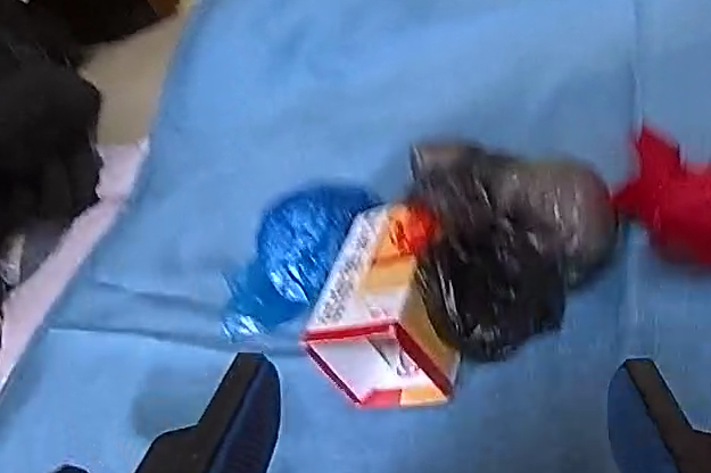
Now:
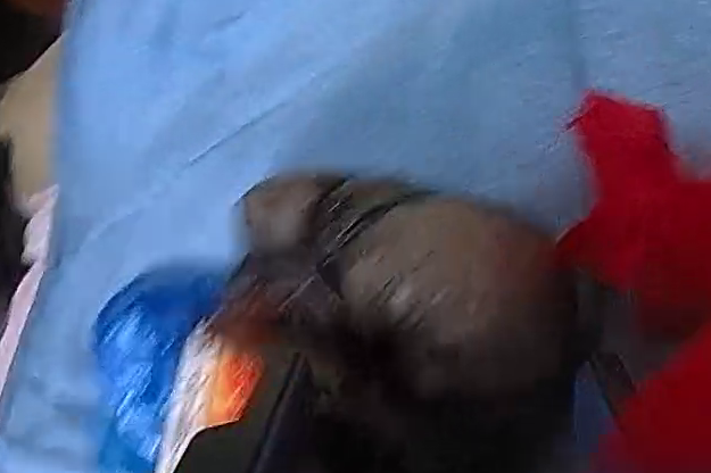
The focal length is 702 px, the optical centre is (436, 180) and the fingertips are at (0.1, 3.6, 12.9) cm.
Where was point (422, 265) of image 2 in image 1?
[547, 183]
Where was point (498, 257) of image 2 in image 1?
[587, 189]
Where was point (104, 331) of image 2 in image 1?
[274, 211]
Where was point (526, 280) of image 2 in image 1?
[597, 205]
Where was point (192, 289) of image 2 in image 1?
[357, 191]
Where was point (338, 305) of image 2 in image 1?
[487, 199]
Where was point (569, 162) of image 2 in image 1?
[623, 156]
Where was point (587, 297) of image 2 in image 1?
[621, 224]
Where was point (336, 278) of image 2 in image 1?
[487, 185]
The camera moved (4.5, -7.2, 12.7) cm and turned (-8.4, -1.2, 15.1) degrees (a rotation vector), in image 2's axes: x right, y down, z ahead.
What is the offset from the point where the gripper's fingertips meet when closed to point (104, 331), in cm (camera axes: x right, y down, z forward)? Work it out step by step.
In image 1: (274, 211)
Lens distortion: too large to triangulate
Depth ≈ 22.1 cm
Right of the camera ≈ -11.6 cm
Down from the camera ≈ 5.3 cm
Offset = (right, down, depth) - fingertips = (-11.6, 5.3, 22.1) - (0.1, 3.6, 12.9) = (-11.7, 1.7, 9.2) cm
Between the fingers? no
